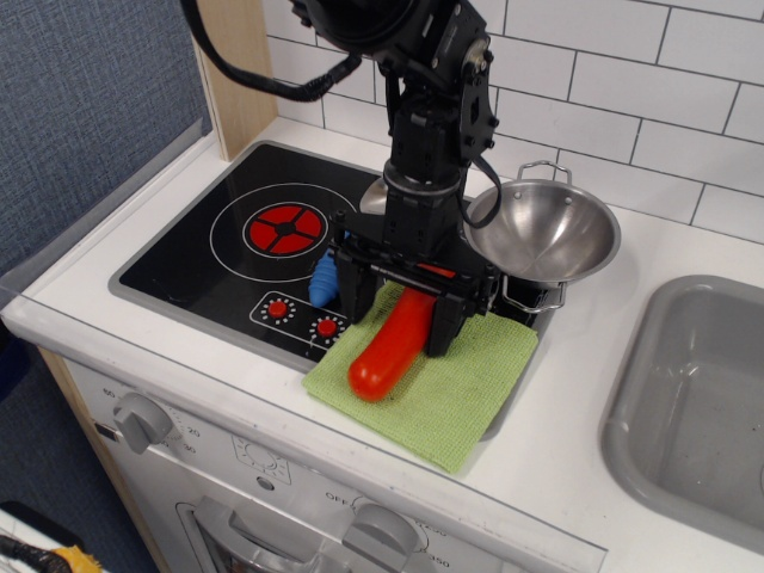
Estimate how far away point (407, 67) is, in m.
0.296
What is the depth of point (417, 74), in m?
0.306
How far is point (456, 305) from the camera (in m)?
0.389
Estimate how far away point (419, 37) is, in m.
0.285
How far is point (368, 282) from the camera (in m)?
0.434
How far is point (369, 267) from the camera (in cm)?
41.7
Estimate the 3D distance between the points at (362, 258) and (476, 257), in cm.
6.6
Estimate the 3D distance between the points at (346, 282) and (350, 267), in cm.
1.1
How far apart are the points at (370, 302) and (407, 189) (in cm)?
11.4
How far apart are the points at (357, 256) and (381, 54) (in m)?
0.144
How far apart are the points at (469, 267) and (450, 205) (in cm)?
3.5
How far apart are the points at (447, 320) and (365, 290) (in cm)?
6.0
